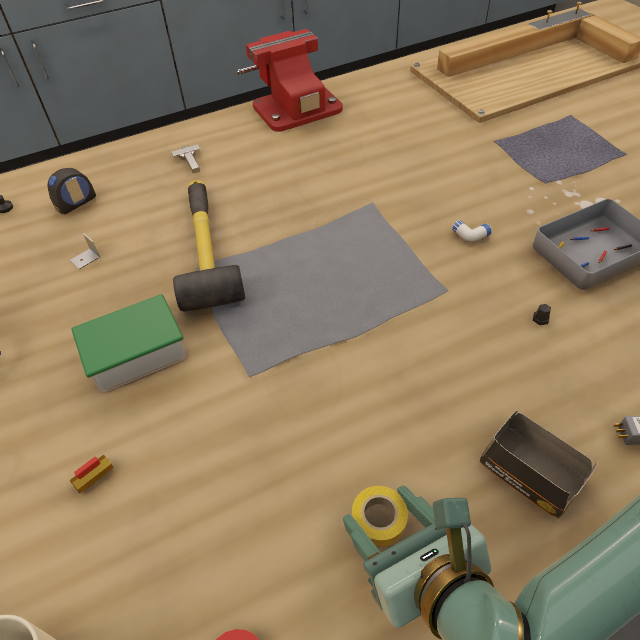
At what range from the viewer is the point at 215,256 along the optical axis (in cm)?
96.5

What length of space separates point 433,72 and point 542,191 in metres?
0.447

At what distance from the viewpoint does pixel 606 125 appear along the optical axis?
3.869 feet

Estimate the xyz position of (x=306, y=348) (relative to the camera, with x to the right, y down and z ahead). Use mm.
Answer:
(-19, 41, 832)

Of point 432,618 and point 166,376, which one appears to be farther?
point 166,376

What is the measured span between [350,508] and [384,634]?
0.449ft

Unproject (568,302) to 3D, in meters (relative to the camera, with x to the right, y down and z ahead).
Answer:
(0.378, -0.027, 0.875)

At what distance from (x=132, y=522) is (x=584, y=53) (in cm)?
137.7

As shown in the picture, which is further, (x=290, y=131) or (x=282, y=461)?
(x=290, y=131)

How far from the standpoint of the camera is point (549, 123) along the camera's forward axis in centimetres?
118.6

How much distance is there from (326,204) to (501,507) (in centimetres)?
60.0

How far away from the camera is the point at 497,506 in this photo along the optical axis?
26.61 inches

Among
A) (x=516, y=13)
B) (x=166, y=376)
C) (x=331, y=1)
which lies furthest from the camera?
(x=516, y=13)

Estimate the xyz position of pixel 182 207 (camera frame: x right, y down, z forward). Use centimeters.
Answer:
(-25.1, -20.5, 105.1)

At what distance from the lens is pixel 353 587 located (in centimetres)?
62.4

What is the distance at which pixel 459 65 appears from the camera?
1287 millimetres

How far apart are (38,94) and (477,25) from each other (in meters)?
2.351

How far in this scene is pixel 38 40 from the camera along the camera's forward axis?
7.526 ft

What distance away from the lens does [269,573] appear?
0.636 meters

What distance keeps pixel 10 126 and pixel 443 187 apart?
7.108ft

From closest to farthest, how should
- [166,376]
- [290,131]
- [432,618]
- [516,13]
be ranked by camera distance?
[432,618], [166,376], [290,131], [516,13]

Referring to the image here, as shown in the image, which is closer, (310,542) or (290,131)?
(310,542)

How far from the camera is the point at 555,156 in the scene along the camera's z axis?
111.3 centimetres
